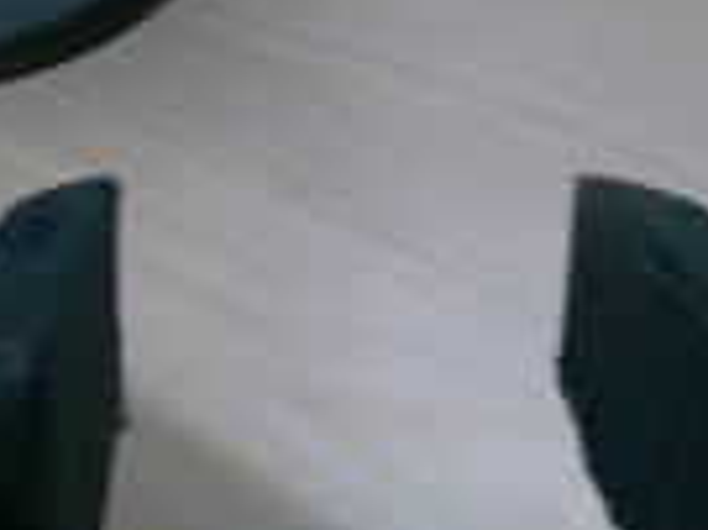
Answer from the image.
Question: Can you estimate how far the surface at (490, 217) is from the surface at (490, 70) (centimetres)?
Answer: 5.7

Question: the camera and the surface at (238, 259) more than 57 centimeters apart? Write 1 for yes and 0 for no.
Answer: 0

Question: How far back from the lens is the surface at (490, 70) (centimetres)?
Answer: 34.0

Question: Tell me the distance between the surface at (212, 385) and the surface at (138, 401). Measure in centimetres.
Answer: 1.8

Question: Report the depth value at the surface at (485, 91). Measure in centimetres.
Answer: 33.4

Question: What's the z-distance of the surface at (138, 401) from the camera (centimetres)?
Answer: 27.3

Question: What is the distance between the camera and the surface at (212, 385) (centimetres)?
Answer: 27.5

